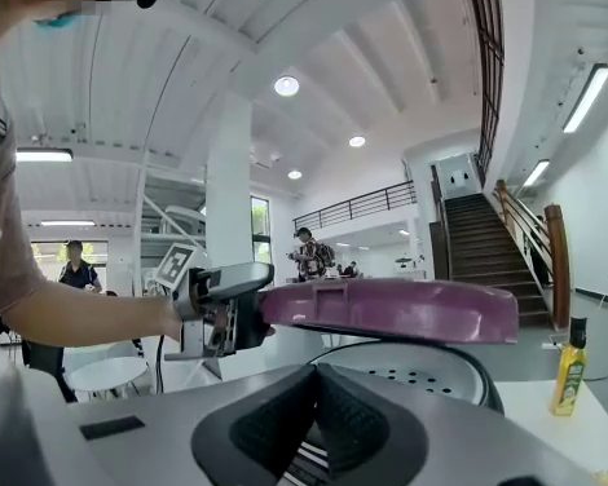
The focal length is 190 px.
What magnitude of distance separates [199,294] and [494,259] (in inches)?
148.24

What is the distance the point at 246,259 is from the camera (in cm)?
129.5

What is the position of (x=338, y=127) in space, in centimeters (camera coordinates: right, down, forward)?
(116.5, -421.0, 659.6)

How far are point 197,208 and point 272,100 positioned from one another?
498.4cm

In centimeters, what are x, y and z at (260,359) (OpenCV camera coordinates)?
(-31.5, 80.2, 119.7)

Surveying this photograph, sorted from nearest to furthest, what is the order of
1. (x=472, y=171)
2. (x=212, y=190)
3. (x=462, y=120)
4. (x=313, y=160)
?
1. (x=212, y=190)
2. (x=462, y=120)
3. (x=472, y=171)
4. (x=313, y=160)

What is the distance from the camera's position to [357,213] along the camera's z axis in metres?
7.16

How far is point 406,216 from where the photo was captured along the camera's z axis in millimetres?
5778

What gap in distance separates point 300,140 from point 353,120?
2.02 metres

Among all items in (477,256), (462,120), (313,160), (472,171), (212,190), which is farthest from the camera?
(313,160)

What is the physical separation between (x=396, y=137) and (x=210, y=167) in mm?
7028

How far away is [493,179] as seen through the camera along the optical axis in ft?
9.83

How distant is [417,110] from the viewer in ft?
18.30

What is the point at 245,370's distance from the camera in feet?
3.71

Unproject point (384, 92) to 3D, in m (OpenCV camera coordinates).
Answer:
(2.384, -4.787, 5.124)

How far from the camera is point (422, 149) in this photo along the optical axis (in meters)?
5.84

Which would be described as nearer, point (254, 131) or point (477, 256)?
point (477, 256)

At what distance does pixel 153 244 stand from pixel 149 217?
738mm

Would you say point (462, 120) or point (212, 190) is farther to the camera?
point (462, 120)

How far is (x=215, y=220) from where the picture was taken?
1256 mm

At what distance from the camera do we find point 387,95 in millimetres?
5210

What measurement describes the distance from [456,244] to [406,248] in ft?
12.12

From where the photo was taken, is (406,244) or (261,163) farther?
(261,163)
